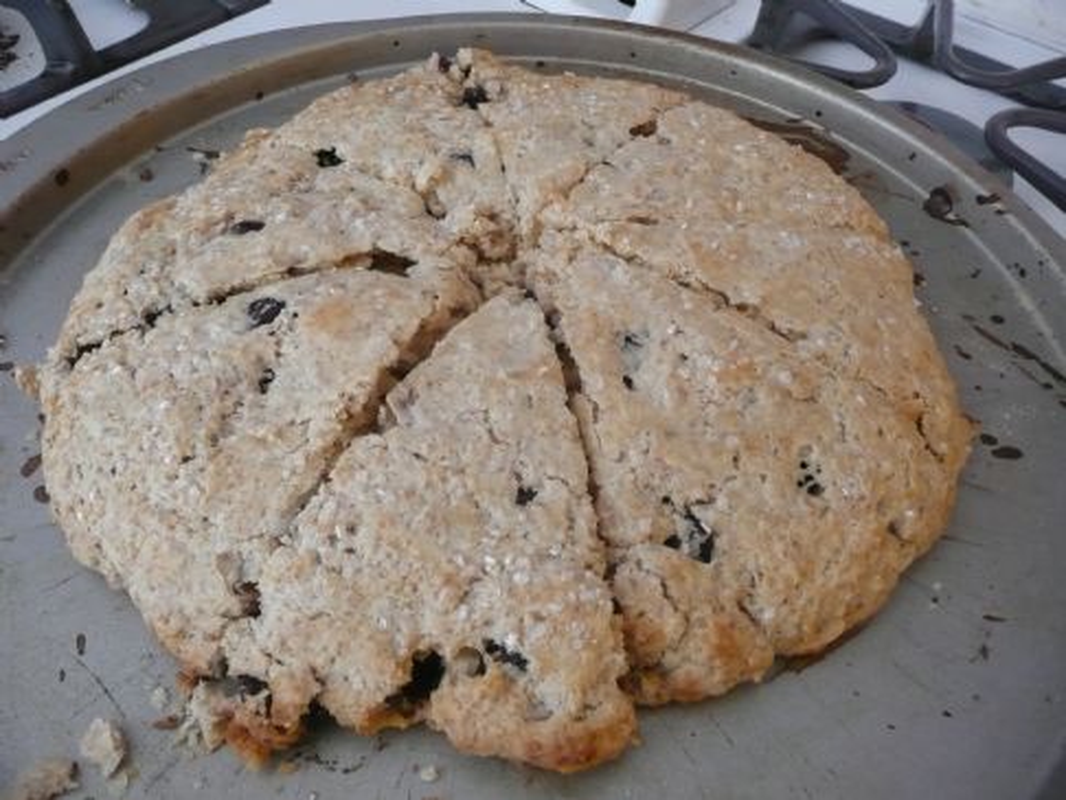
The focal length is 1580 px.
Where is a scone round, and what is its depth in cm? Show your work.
Pixel: (496, 413)
Edge pixels: (49, 439), (950, 386)
Apparent size = √((950 − 49)² + (439 − 386)²) = 903 px
True size ≈ 24.0 cm
Depth = focal length × true size ÷ apparent size = 1580 × 24.0 ÷ 903 = 42.0 cm
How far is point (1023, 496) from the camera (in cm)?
45.4
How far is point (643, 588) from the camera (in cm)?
39.6
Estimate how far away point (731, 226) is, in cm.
46.2
